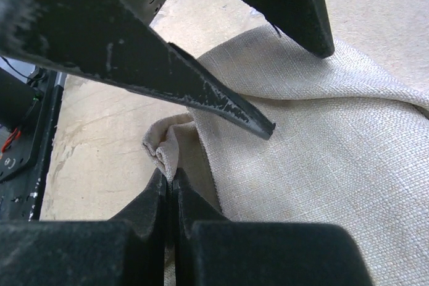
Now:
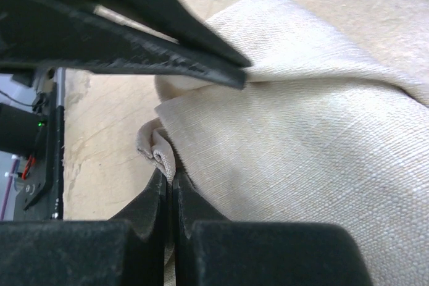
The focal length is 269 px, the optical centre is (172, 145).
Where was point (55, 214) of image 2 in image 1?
[34, 194]
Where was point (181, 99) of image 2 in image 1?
hidden
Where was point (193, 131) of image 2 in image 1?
[218, 132]
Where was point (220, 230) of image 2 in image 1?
on the gripper
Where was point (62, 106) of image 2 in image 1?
[61, 86]
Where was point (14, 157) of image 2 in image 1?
out of view
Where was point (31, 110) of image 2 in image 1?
[26, 83]
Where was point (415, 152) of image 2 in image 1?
out of view
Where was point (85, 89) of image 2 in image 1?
hidden
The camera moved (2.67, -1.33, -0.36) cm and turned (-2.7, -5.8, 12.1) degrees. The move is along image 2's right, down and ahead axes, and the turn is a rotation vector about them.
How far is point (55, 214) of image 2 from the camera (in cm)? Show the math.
In image 1: (34, 194)
Lens distortion: small
With the camera's turn undone = (34, 194) rotated by (2.7, 5.8, -12.1) degrees = (79, 203)
Parallax in x = 79 - 55 = 24 px
Pixels from centre = 79 - 172 = -93 px
Depth = (focal length · move right - pixels from centre · move ahead) / parallax = (269 · 2.67 - (-93) · (-0.36)) / 24 = (718.23 - 33.48) / 24 = 684.75 / 24 = 28.5 cm
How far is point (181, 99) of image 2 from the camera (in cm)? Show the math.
In image 1: hidden, so can't triangulate
Depth by eye ≈ 15.6 cm
